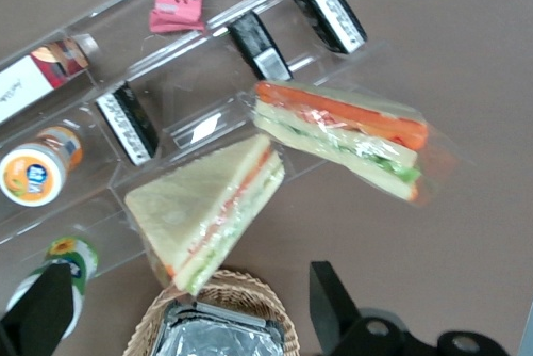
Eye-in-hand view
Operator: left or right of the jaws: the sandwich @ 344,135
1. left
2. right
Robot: 2
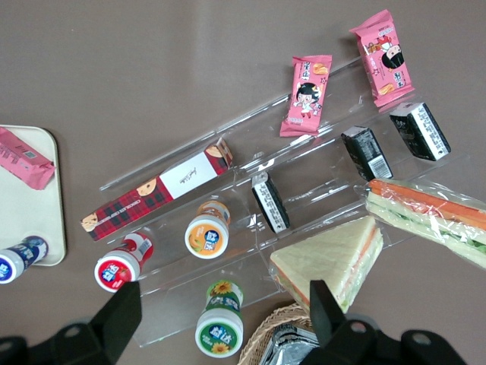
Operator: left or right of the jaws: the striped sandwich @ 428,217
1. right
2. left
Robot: 1
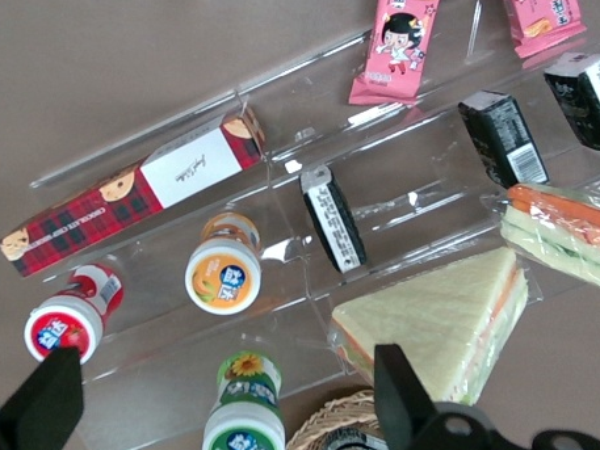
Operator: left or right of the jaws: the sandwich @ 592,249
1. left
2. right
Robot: 2
